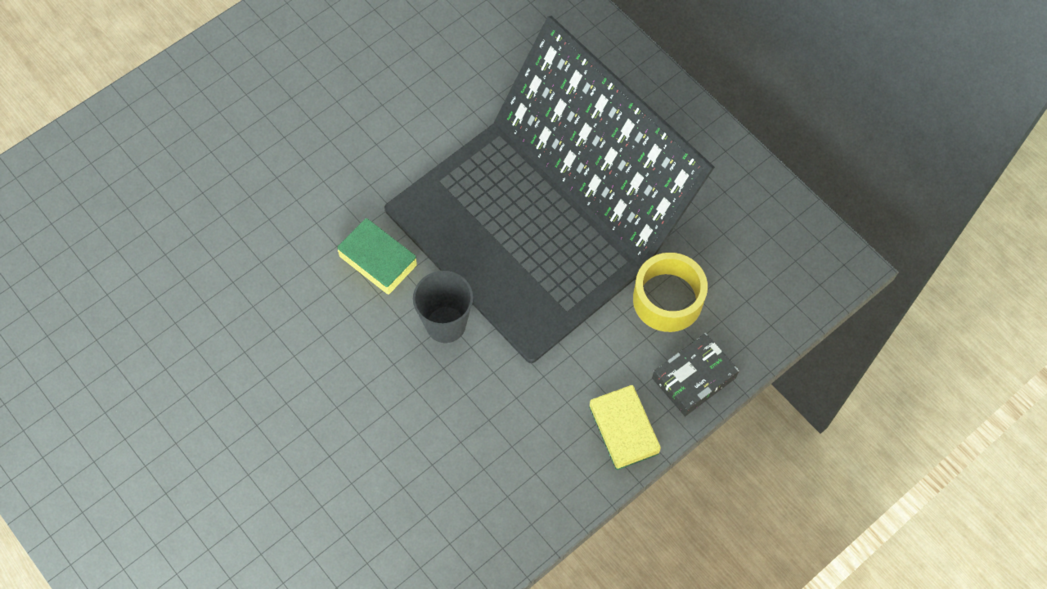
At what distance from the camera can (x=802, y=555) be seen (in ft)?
8.310

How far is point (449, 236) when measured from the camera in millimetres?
1791

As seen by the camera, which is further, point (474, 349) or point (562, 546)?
point (474, 349)

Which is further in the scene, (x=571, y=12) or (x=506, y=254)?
(x=571, y=12)

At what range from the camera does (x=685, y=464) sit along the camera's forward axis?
8.548 ft

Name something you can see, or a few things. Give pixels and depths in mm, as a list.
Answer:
- cup [443,304]: 1751 mm
- sponge [624,427]: 1667 mm

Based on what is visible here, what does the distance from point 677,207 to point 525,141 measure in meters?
0.258

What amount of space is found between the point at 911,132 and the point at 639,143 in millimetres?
375

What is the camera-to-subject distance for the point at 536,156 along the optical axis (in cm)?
183.5

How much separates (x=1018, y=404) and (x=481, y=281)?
0.719 m

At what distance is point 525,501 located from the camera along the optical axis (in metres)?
1.652

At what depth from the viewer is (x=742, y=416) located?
2647 millimetres

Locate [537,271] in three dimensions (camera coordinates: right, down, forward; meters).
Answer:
(0.019, -0.031, 1.770)

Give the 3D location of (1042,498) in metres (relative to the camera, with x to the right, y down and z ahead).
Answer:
(1.019, 0.401, 2.583)

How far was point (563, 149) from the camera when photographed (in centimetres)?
179.9

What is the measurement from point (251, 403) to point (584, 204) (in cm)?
52.0

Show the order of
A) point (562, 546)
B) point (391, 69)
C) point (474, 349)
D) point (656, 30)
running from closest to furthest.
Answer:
point (562, 546) → point (474, 349) → point (391, 69) → point (656, 30)

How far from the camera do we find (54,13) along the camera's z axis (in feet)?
9.963
